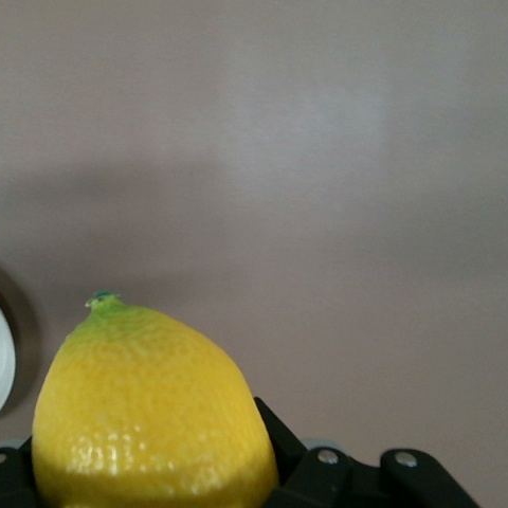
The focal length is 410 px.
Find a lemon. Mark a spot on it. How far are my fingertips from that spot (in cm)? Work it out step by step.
Where the fingertips would meet: at (168, 404), depth ≈ 16.4 cm
Lemon: at (146, 420), depth ≈ 9.3 cm
Forward = object depth - fingertip depth = 9.3 - 16.4 = -7.1 cm
Right of the fingertips ≈ 0.0 cm
Down from the fingertips ≈ -2.2 cm
Straight-line distance = √(forward² + right² + down²) = √((-7.1)² + 0.0² + (-2.2)²) = 7.4 cm
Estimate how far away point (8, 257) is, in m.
0.38
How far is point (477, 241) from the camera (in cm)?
37.2
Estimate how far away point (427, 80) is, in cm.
34.3
